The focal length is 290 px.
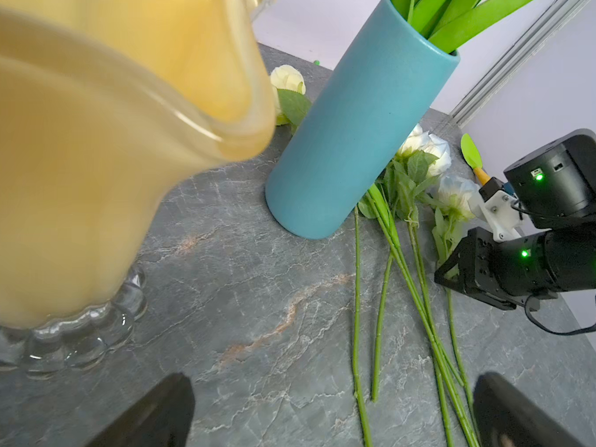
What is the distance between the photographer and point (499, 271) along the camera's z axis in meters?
0.29

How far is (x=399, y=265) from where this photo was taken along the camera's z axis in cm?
36.0

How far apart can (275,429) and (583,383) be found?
522mm

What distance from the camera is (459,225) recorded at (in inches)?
16.90

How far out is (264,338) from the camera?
0.27 m

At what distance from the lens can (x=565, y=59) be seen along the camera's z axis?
1.902 ft

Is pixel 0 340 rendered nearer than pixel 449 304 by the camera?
Yes

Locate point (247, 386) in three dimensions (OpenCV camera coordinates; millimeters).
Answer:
(-39, 122, 245)

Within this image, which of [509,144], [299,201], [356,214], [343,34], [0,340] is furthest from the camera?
[509,144]

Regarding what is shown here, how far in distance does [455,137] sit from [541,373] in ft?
1.69

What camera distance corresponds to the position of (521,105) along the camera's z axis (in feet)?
2.13

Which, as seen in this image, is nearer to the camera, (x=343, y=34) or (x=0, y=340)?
(x=0, y=340)

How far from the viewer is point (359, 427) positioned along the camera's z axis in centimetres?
26.3

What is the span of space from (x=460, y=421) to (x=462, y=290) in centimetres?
13.2

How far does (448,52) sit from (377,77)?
0.191 feet

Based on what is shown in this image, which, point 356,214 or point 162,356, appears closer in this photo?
point 162,356

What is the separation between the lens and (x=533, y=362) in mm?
407

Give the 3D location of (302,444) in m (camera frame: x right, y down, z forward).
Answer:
(0.005, 0.165, 0.239)

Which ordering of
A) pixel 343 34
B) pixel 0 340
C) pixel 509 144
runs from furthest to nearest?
pixel 509 144 > pixel 343 34 > pixel 0 340

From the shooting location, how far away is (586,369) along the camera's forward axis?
45.3cm

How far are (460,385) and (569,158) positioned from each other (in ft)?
0.84

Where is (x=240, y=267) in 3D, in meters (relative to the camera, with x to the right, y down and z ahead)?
(-0.054, 0.039, 0.294)

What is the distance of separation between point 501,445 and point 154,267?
10.10 inches
